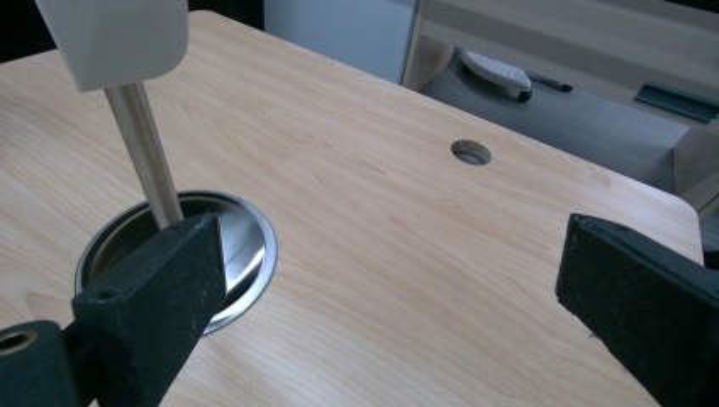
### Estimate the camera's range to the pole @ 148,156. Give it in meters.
0.215 meters

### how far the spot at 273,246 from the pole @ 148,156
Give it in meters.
0.124 meters

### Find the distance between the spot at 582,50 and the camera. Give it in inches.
46.6 inches

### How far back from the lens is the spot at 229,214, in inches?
12.8 inches

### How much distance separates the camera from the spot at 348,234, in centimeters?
33.1 centimeters

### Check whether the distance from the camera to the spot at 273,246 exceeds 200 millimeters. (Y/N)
Y

